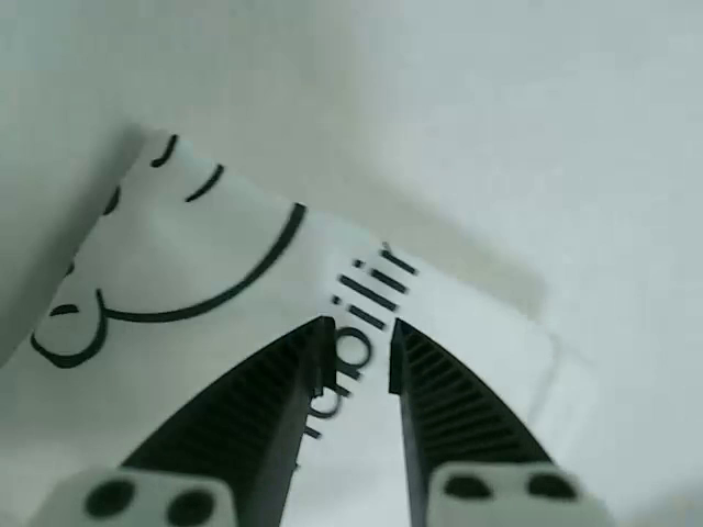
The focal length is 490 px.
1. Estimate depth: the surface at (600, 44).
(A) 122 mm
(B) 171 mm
B
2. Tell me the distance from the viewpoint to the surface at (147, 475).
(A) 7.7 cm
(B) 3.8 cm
A
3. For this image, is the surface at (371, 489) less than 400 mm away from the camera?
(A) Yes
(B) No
A
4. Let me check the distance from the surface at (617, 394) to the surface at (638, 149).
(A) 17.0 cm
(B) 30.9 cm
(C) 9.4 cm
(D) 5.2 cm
C
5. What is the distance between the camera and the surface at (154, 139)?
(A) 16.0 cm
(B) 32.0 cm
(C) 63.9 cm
A
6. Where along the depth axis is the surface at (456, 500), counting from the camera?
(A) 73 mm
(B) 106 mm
A
